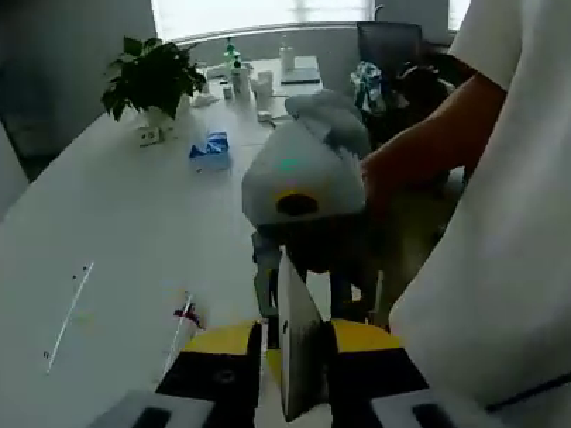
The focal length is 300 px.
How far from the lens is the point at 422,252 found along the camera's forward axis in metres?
1.404

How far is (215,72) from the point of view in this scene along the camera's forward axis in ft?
4.956

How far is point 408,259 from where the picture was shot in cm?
138.7

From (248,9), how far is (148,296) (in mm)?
2135

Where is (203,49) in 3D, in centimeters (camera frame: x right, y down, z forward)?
(-63.5, -124.4, 196.7)

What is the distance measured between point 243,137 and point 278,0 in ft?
5.195

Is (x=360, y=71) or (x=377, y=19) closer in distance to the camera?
(x=360, y=71)

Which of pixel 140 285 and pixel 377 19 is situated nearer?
pixel 140 285

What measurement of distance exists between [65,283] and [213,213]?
394 millimetres

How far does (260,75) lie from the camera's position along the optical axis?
3.837ft

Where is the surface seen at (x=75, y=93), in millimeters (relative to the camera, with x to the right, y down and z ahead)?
(-1971, -1067, 2092)

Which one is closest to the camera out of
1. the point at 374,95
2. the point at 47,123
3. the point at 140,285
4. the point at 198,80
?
the point at 140,285

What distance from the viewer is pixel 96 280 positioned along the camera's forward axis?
52.8 centimetres

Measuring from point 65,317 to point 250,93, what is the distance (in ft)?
3.505

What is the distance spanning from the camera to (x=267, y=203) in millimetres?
167

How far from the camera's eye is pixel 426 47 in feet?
5.388

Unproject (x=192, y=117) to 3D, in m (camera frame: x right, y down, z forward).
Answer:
(-0.369, -0.374, 1.087)

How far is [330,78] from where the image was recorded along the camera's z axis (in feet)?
7.027

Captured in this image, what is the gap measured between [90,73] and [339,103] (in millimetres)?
2784

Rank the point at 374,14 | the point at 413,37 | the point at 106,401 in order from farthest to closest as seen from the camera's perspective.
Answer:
the point at 374,14 → the point at 413,37 → the point at 106,401

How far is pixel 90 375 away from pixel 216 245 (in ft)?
1.183

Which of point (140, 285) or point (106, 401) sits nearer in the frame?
point (106, 401)

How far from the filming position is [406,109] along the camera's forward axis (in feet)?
4.819
